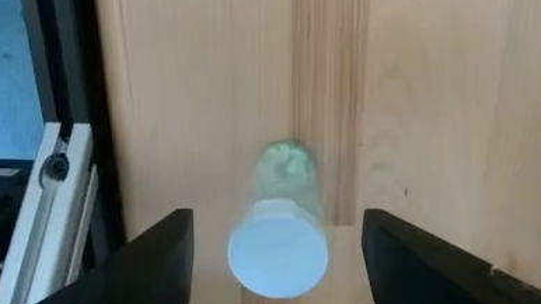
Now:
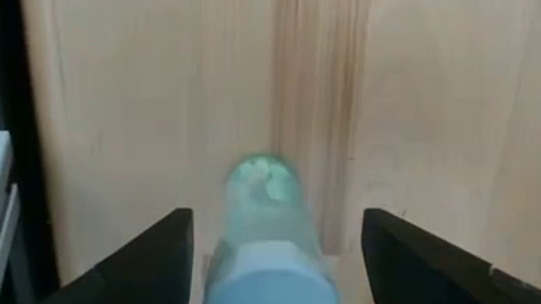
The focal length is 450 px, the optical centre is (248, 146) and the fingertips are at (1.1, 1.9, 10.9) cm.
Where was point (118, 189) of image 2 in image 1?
[172, 169]
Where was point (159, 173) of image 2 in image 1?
[203, 156]
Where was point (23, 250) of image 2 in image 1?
[100, 218]
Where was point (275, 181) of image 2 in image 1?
[294, 163]
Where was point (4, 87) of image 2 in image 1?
[87, 88]
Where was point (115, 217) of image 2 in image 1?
[169, 192]
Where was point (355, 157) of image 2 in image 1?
[362, 143]
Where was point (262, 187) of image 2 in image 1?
[284, 168]
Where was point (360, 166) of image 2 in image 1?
[367, 150]
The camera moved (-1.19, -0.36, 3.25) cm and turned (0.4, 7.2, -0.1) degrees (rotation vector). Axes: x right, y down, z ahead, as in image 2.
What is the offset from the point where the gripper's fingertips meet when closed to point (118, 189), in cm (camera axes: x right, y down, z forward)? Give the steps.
Match in image 1: (172, 169)
Lens distortion: small
Without the rotation = (172, 169) rotated by (-0.4, -7.2, 0.1) degrees = (112, 173)
Shift in y = 173 − 189 = -16 px
Pixels from centre = 173 − 146 = 27 px
Depth = (focal length × move down − pixels from centre × move ahead) ÷ shift = (450 × (-0.36) − 27 × 3.25) ÷ (-16) = (-162 − 87.75) ÷ (-16) = -249.75 ÷ (-16) = 15.6 cm
Right of the camera = (x − centre x) × depth ÷ focal length = (118 − 248) × 15.6 ÷ 450 = -4.5 cm
Down from the camera = (y − centre y) × depth ÷ focal length = (189 − 146) × 15.6 ÷ 450 = 1.5 cm
From the fingertips = (right, down, depth) − fingertips = (-4.5, 1.5, 15.6) − (1.1, 1.9, 10.9) = (-5.6, -0.4, 4.7) cm
Is that point where the fingertips would close? no
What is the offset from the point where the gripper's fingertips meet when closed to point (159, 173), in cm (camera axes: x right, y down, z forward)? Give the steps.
Match in image 1: (203, 156)
Lens distortion: small, but the point shifts too little to triangulate reliably
Depth by eye ≈ 14.6 cm
Right of the camera = (x − centre x) × depth ÷ focal length = (159 − 248) × 14.6 ÷ 450 = -2.9 cm
Down from the camera = (y − centre y) × depth ÷ focal length = (173 − 146) × 14.6 ÷ 450 = 0.9 cm
From the fingertips = (right, down, depth) − fingertips = (-2.9, 0.9, 14.6) − (1.1, 1.9, 10.9) = (-4.0, -1.0, 3.7) cm
Is that point where the fingertips would close? no
